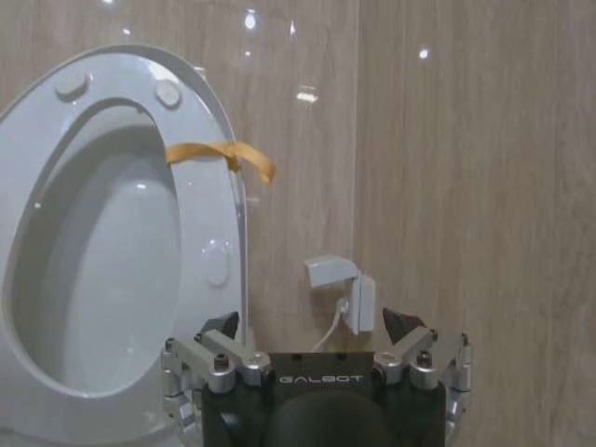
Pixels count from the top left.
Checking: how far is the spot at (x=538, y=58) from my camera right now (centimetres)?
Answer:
The spot at (x=538, y=58) sits about 35.7cm away.
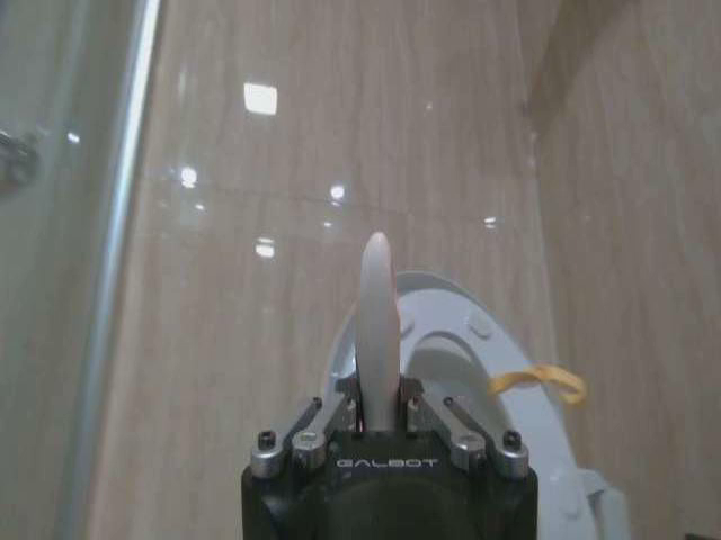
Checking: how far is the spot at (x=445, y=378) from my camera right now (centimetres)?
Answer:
The spot at (x=445, y=378) sits about 58.5cm away.
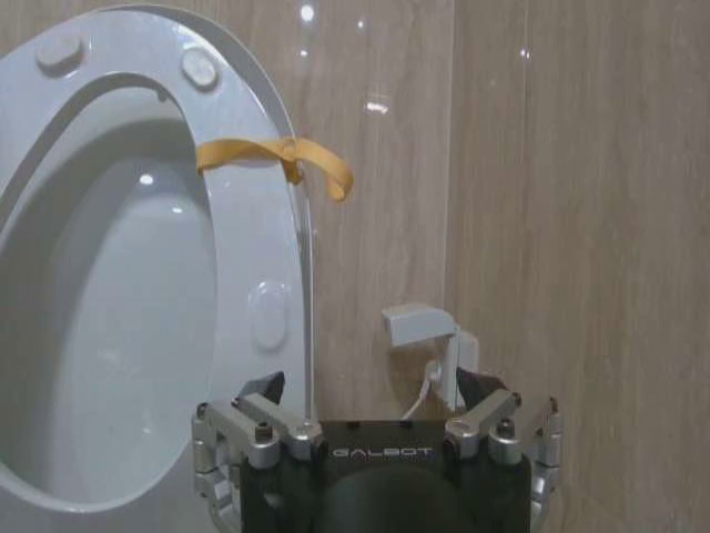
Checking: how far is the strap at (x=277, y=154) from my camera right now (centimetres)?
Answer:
The strap at (x=277, y=154) sits about 35.2cm away.
